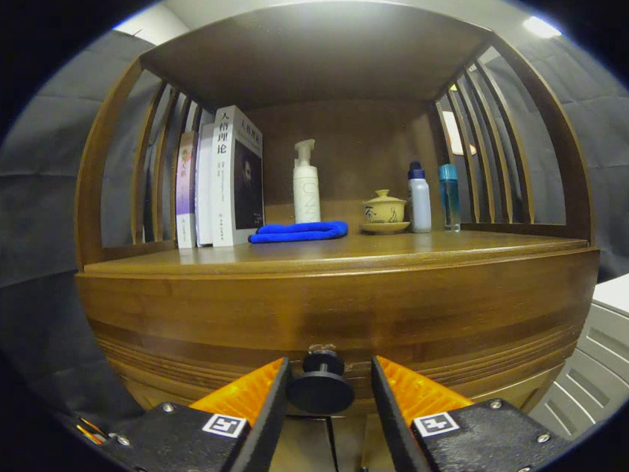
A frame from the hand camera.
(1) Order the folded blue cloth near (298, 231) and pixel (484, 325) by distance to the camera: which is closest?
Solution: pixel (484, 325)
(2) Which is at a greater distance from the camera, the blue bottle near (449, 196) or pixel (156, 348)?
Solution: the blue bottle near (449, 196)
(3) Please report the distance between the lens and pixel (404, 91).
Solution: roughly 43.4 cm
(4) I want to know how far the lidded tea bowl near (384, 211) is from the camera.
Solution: roughly 38.2 cm
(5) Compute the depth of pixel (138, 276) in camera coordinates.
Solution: roughly 16.6 cm
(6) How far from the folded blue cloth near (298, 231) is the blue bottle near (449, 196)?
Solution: roughly 28.6 cm
